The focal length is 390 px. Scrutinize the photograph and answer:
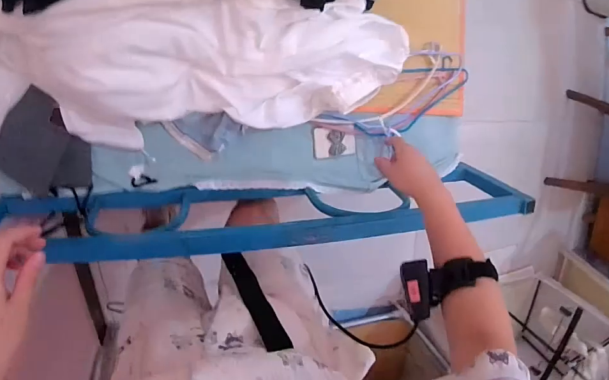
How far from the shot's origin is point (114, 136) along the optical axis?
0.667m

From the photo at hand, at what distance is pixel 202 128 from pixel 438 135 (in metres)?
0.513

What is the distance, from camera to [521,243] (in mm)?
1916

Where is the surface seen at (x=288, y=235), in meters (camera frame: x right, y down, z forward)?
(-0.026, 0.073, 0.626)

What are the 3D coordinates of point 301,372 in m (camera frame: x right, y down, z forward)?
(-0.002, 0.162, 0.323)

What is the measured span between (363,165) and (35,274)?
2.168 feet

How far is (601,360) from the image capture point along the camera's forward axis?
1180 mm

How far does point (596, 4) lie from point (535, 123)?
2.649ft

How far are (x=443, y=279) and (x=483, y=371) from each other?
0.146 m

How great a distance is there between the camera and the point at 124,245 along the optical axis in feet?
1.795

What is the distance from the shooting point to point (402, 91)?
831mm

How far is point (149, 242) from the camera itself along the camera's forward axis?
559mm

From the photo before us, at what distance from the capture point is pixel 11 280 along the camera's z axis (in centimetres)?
24.9

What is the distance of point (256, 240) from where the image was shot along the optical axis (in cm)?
60.9

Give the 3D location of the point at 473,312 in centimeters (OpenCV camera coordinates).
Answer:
(17.5, 12.8, 36.8)

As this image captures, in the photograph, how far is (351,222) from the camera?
26.35 inches

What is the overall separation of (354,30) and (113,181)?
1.801 ft
